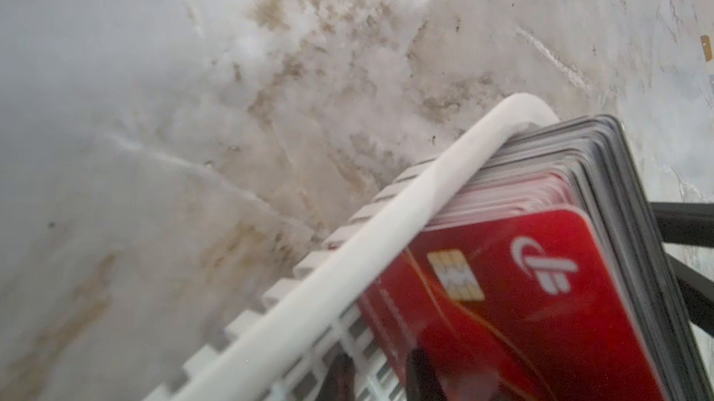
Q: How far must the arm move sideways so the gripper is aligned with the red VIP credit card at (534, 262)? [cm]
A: That's 2.5 centimeters to the right.
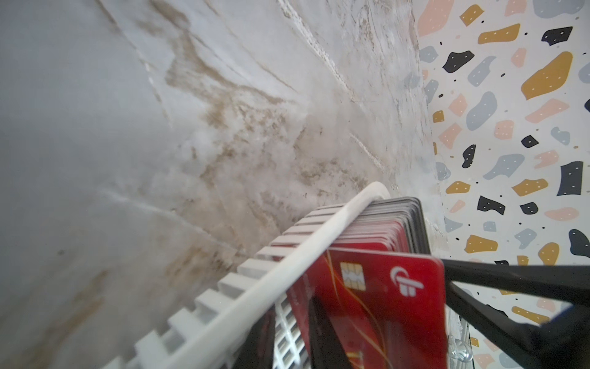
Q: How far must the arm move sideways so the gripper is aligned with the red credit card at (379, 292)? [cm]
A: That's 3.0 centimeters to the right.
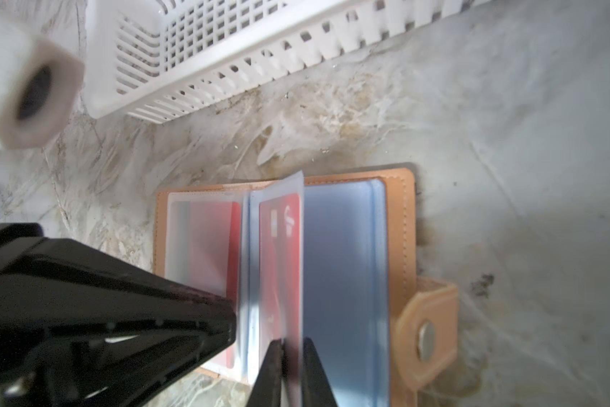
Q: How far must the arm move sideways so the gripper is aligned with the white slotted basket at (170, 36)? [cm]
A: That's 9.2 centimeters to the left.
